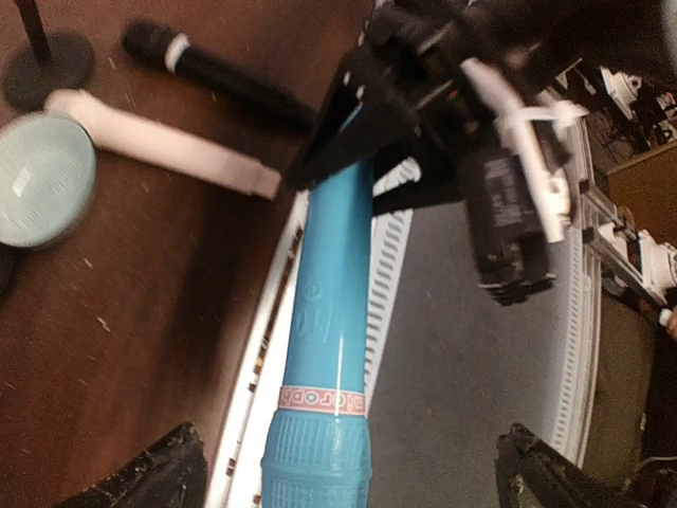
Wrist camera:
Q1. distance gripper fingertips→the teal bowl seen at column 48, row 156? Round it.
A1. My estimate: 32 cm.

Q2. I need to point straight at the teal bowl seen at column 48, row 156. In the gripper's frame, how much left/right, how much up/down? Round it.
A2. The gripper should go 26 cm left and 8 cm up.

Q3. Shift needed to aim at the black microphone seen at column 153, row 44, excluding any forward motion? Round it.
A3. Jog 20 cm left and 17 cm up.

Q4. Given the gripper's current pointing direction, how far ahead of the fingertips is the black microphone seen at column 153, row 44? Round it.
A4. Something like 27 cm.

